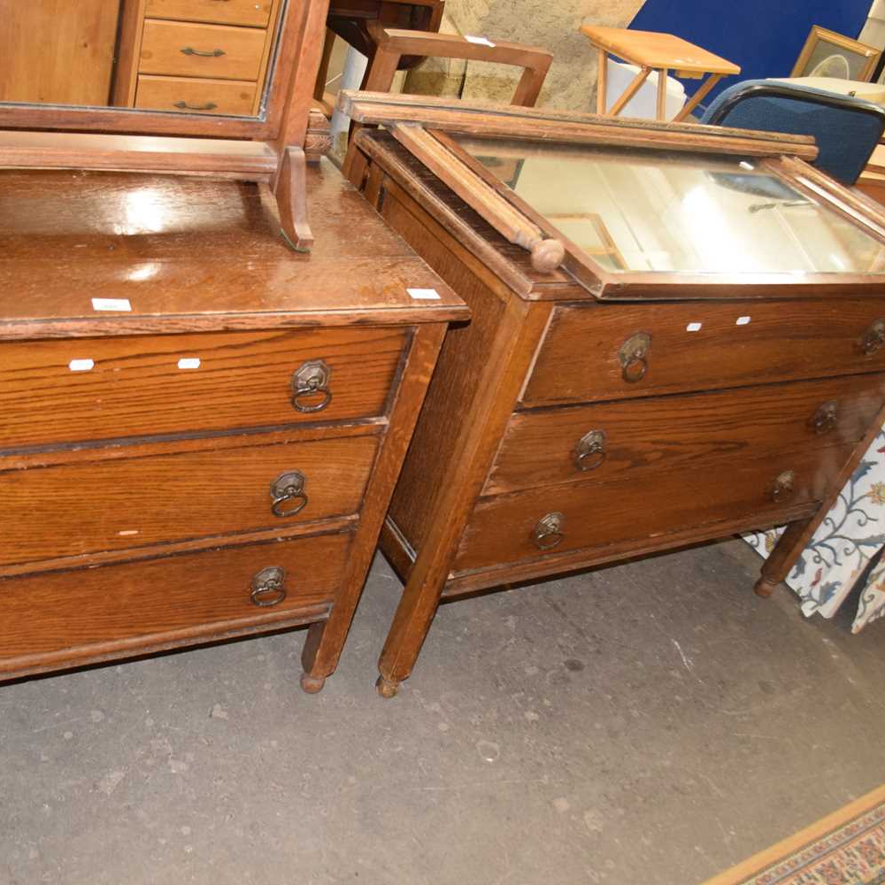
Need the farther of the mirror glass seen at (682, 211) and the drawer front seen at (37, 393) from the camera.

The mirror glass sits farther back.

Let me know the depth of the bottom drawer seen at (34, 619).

It's roughly 1.98 m from the lens.

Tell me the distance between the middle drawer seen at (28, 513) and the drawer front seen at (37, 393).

It comes to 0.18 m.

